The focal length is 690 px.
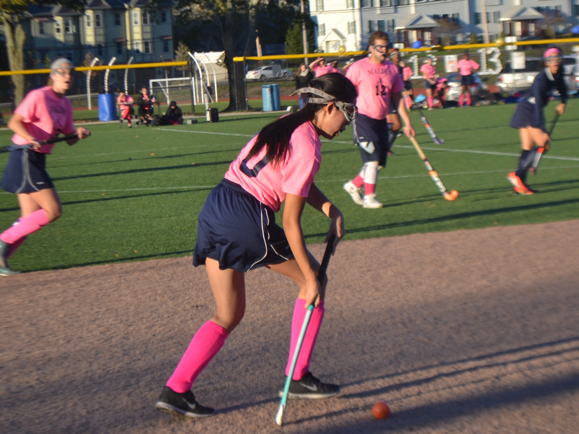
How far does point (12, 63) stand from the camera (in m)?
36.2

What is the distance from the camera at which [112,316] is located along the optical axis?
5.37m

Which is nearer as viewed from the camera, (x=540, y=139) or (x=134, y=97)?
(x=540, y=139)

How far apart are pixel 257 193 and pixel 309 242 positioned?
4.24 m

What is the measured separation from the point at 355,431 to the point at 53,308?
318 cm

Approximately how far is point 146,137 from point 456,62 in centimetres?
1790

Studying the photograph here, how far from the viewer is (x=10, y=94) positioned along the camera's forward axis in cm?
3250

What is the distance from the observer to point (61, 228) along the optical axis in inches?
357

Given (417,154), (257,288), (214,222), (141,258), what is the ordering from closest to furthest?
(214,222) → (257,288) → (141,258) → (417,154)

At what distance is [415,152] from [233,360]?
11717 mm

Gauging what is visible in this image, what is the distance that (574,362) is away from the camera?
4112 mm

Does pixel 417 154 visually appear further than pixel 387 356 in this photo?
Yes

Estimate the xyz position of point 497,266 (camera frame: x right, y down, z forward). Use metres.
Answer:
(1.92, 0.46, 6.30)

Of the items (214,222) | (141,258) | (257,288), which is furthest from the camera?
(141,258)

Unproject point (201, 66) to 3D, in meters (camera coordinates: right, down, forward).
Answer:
(-5.44, -9.30, 42.50)

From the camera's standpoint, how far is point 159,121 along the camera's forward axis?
90.8 feet

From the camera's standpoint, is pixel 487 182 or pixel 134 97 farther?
pixel 134 97

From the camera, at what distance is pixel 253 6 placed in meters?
41.0

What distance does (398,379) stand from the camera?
4004 mm

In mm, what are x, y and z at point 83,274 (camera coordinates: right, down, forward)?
(-1984, 552, 6655)

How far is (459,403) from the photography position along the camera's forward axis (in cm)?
364

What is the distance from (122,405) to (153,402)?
6.6 inches

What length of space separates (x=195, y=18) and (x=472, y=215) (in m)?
52.7
